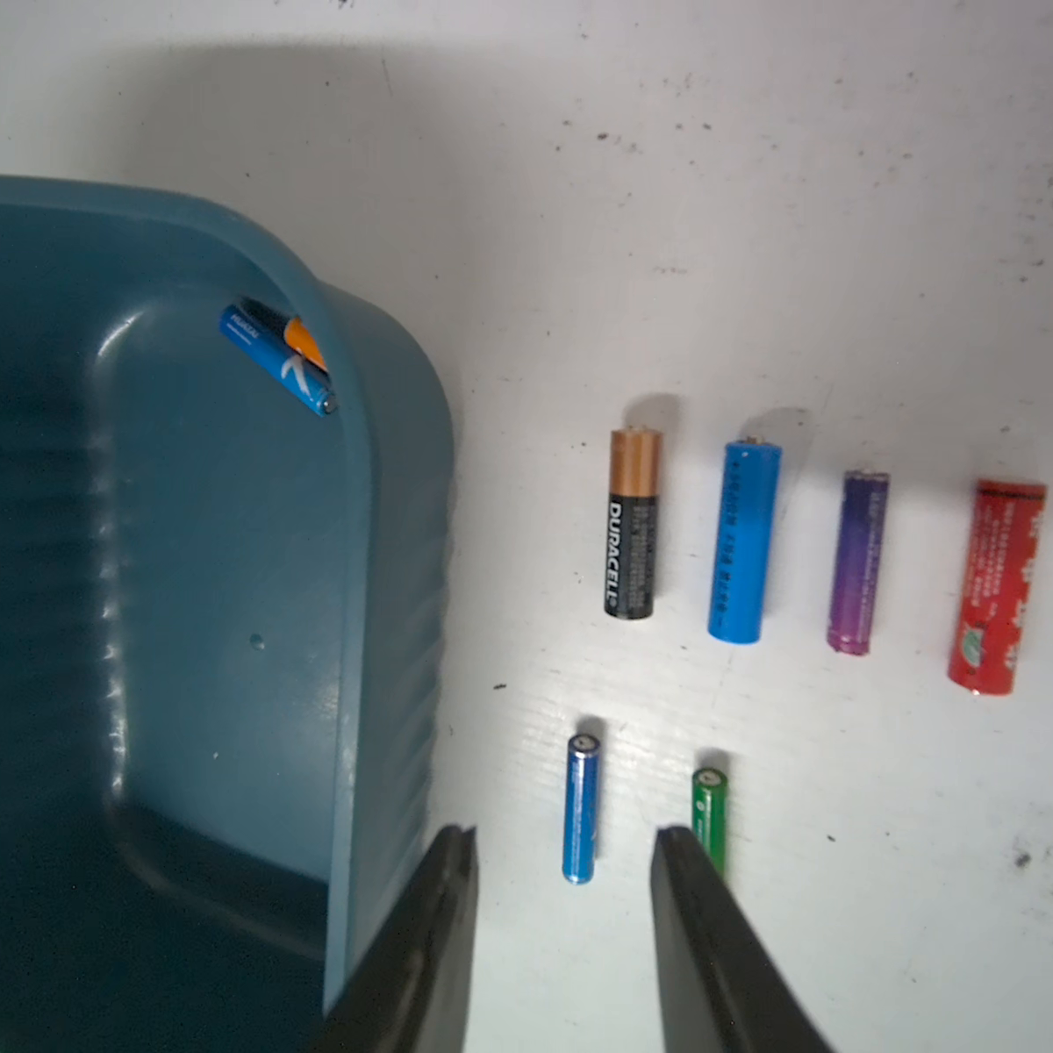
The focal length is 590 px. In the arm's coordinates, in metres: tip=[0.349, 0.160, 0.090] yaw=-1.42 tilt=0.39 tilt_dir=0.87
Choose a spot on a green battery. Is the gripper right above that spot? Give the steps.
Green battery: at (710, 813)
Where the gripper would land: (627, 658)
Error right in the picture ≈ 0.027 m
Error up in the picture ≈ -0.037 m
Picture right, in the arm's axes = (cos(yaw), sin(yaw)) = (cos(-1.42), sin(-1.42)) = (0.150, -0.989)
Picture up, in the arm's axes = (-sin(yaw), cos(yaw)) = (0.989, 0.150)
Move = error right · picture right + error up · picture up = 0.027 · (0.150, -0.989) + (-0.037) · (0.989, 0.150) = (-0.033, -0.032) m
Goal = tip + move = (0.349, 0.160) + (-0.033, -0.032) = (0.316, 0.128) m
Distance to move = √((-0.033)² + (-0.032)²) = 0.046 m
Lined up (within 0.02 m)? 0.046 ≥ 0.02, so no
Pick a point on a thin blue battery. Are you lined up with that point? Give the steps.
Thin blue battery: at (577, 806)
Where the gripper would land: (627, 658)
Error right in the picture ≈ -0.013 m
Error up in the picture ≈ -0.043 m
Picture right, in the arm's axes = (cos(yaw), sin(yaw)) = (cos(-1.42), sin(-1.42)) = (0.150, -0.989)
Picture up, in the arm's axes = (-sin(yaw), cos(yaw)) = (0.989, 0.150)
Move = error right · picture right + error up · picture up = -0.013 · (0.150, -0.989) + (-0.043) · (0.989, 0.150) = (-0.044, 0.006) m
Goal = tip + move = (0.349, 0.160) + (-0.044, 0.006) = (0.305, 0.166) m
Distance to move = √((-0.044)² + 0.006²) = 0.044 m
Lined up (within 0.02 m)? 0.044 ≥ 0.02, so no
